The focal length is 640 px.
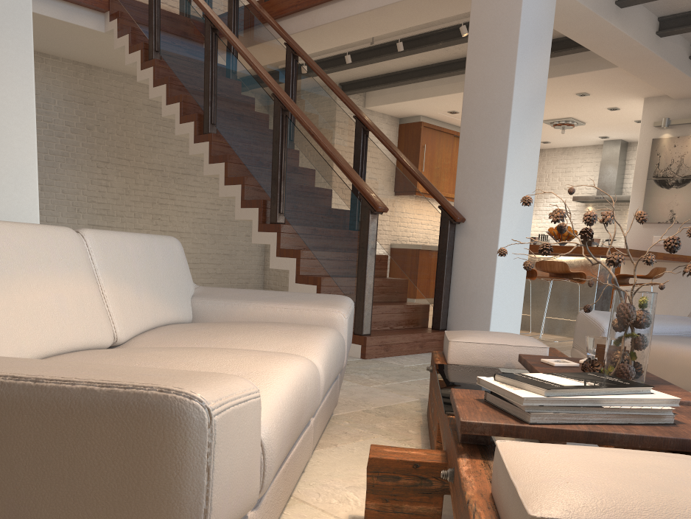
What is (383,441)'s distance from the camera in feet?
8.05

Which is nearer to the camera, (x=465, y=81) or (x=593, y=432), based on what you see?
(x=593, y=432)

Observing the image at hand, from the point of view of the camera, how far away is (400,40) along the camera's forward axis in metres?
7.55

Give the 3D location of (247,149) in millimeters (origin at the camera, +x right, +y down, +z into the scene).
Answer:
(-807, -889, 5587)

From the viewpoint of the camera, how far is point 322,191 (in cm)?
491

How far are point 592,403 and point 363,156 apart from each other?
465 centimetres

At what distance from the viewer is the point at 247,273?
10.4 metres

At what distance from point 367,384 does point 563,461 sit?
267 centimetres

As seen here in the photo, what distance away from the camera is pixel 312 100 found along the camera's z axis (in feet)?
20.9

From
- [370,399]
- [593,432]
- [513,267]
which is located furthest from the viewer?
[513,267]

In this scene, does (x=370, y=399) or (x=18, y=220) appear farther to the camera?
(x=370, y=399)

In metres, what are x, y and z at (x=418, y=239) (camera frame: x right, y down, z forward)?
(0.60, -0.16, 5.39)

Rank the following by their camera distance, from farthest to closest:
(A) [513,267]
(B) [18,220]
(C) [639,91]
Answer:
(C) [639,91]
(A) [513,267]
(B) [18,220]

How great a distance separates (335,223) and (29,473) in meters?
3.97

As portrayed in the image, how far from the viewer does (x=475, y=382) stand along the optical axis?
2.14 metres

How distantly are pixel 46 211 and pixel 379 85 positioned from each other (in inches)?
180

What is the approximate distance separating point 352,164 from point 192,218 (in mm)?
4431

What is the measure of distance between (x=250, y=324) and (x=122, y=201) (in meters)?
7.11

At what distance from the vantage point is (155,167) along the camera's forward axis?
9323 millimetres

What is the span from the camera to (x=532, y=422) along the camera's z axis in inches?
52.6

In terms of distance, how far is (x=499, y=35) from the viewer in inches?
198

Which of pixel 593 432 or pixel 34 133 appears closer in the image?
pixel 593 432

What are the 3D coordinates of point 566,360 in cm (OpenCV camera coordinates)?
(78, 35, 224)
